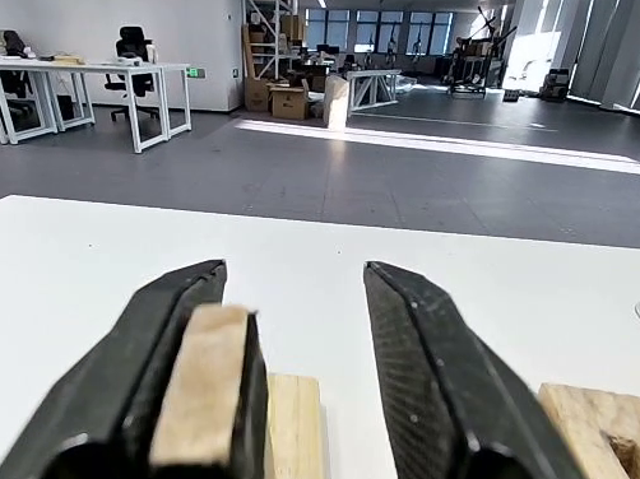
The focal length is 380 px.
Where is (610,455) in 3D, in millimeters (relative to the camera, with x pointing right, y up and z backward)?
(127, -95, -172)

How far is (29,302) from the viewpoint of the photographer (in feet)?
0.933

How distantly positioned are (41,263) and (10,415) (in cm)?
17.7

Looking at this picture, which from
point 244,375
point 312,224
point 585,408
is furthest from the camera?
point 312,224

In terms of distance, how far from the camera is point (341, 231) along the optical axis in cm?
42.5

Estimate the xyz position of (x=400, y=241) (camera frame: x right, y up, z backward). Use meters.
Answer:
(0.085, -0.002, -0.411)

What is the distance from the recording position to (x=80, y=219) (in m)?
0.412

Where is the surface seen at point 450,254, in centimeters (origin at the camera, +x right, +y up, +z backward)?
(13.1, -1.5, -39.4)

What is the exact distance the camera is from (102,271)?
32.9 centimetres

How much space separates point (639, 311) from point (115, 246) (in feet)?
1.517

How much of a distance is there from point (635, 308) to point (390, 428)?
1.151 ft

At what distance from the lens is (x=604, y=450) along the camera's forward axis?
17.4 centimetres

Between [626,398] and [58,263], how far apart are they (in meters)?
0.419

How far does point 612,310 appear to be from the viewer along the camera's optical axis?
32.3cm

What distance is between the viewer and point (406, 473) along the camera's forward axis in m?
0.064

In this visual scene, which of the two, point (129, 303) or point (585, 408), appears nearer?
point (129, 303)

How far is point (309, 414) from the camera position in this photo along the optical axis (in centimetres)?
17.8

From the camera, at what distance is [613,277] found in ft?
1.214

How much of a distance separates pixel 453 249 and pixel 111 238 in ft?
1.142

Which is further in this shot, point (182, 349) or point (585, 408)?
point (585, 408)

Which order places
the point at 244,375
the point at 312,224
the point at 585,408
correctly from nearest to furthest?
the point at 244,375, the point at 585,408, the point at 312,224

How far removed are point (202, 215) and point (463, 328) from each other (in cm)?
41.1

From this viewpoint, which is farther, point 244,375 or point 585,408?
point 585,408
